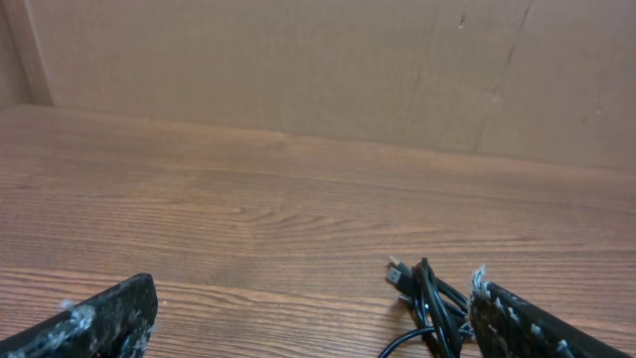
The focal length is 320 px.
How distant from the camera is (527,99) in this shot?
0.57 m

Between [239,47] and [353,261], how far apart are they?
40.7cm

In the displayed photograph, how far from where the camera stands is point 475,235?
0.40m

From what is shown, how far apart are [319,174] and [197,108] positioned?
28.1 centimetres

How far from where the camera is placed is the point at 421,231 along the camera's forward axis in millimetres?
396

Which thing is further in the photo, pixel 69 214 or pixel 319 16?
pixel 319 16

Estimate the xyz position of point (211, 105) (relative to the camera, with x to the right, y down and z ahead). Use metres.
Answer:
(-0.199, -0.136, 0.596)

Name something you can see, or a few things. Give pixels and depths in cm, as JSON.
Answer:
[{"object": "cardboard wall", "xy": [297, 60], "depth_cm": 55.2}]

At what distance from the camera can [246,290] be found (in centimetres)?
29.3

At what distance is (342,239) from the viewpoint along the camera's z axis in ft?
1.21

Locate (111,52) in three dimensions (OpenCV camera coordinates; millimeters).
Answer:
(-359, -220, 554)

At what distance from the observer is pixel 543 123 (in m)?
0.60

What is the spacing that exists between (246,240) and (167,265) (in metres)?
0.08

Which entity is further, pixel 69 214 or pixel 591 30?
pixel 591 30

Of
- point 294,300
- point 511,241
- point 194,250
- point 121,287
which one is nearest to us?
point 121,287

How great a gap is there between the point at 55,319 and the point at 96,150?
0.51 meters

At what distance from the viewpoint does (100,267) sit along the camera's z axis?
298 mm

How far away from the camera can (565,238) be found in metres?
0.41
